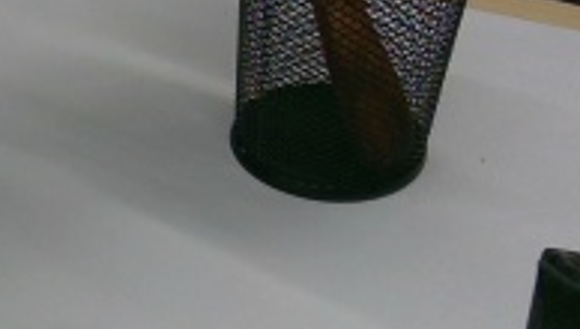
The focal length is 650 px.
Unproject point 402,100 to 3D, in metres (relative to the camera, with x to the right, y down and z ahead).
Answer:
(0.039, -0.022, 0.250)

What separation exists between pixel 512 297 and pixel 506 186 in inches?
2.45

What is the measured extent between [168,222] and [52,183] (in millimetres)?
54

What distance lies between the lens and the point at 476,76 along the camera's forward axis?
0.355 metres

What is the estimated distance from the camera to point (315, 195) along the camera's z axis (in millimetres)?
263

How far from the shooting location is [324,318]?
215 mm

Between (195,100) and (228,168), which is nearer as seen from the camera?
(228,168)

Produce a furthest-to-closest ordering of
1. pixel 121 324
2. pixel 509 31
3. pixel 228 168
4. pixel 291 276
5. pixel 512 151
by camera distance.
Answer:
pixel 509 31 > pixel 512 151 > pixel 228 168 > pixel 291 276 > pixel 121 324

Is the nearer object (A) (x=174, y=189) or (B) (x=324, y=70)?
(B) (x=324, y=70)

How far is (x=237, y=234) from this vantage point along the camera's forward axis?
0.243 metres

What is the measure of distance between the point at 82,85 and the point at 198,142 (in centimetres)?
7.7

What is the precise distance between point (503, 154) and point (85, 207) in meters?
0.178

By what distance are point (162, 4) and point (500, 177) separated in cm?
22.5

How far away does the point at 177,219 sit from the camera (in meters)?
0.247

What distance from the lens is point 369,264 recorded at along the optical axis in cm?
23.8

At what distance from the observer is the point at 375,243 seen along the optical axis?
247mm

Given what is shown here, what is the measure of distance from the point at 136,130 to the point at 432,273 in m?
0.141

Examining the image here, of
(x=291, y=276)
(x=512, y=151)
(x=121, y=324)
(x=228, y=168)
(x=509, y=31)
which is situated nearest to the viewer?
(x=121, y=324)

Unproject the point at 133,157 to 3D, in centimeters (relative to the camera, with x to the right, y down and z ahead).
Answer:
(-6.8, -0.4, 27.6)

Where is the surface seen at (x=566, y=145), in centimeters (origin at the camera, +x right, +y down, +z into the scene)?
(11.6, -0.7, 31.1)

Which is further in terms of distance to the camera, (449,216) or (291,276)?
(449,216)

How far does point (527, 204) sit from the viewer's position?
10.77 inches

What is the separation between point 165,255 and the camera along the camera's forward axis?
0.755 feet
